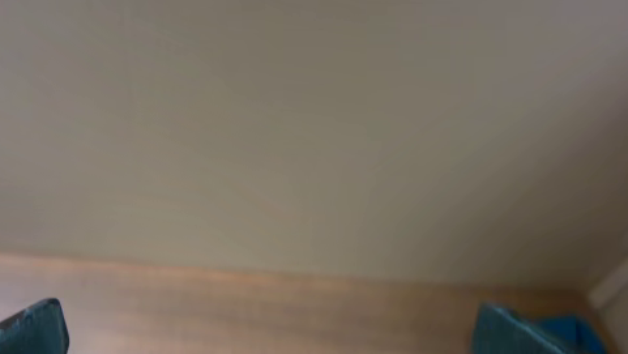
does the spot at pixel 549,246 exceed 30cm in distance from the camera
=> Yep.
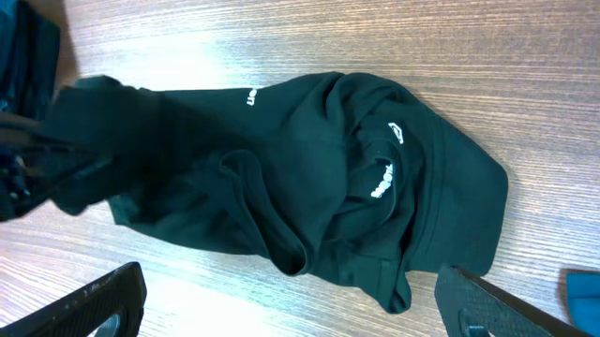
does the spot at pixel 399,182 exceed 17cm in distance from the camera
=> Yep.
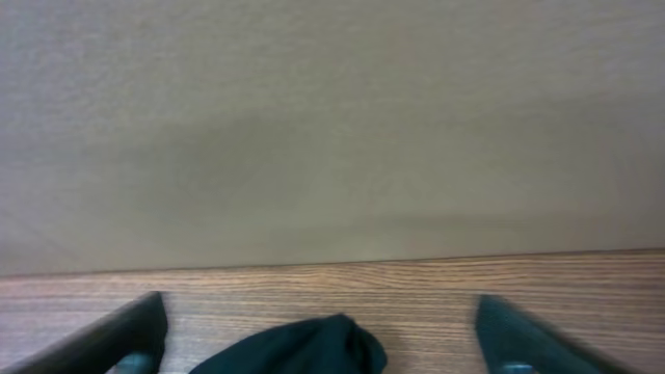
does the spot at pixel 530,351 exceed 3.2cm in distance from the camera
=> Yep.
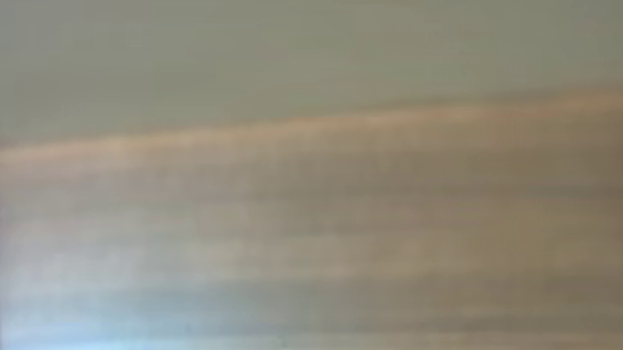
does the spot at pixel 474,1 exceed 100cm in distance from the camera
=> Nope.
